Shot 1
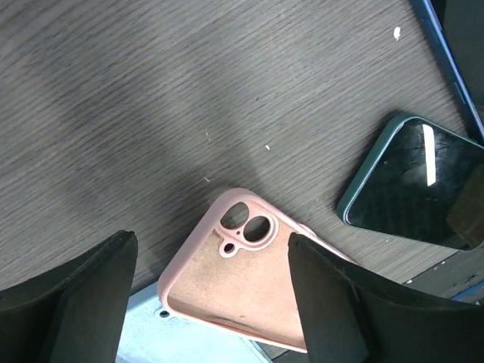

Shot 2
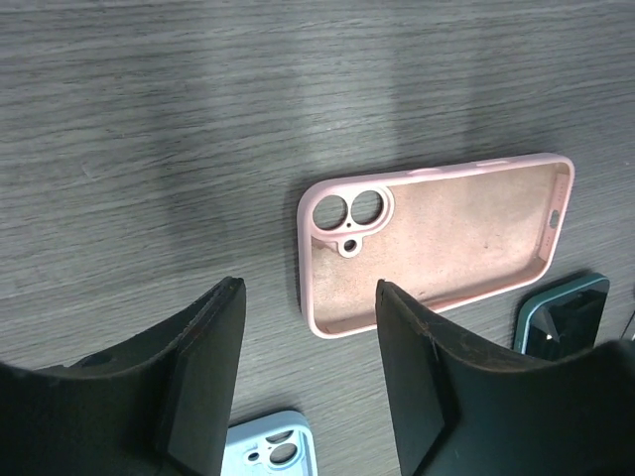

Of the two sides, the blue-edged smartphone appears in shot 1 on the right.
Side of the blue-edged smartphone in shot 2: right.
